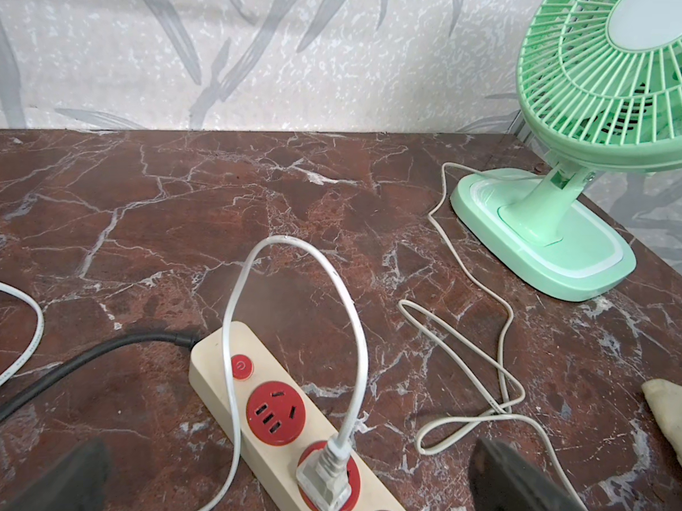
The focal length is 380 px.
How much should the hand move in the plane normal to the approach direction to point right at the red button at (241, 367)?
left: 3.0 cm, then down: 9.1 cm
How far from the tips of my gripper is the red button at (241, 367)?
15.9 cm
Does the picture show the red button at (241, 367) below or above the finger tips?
above
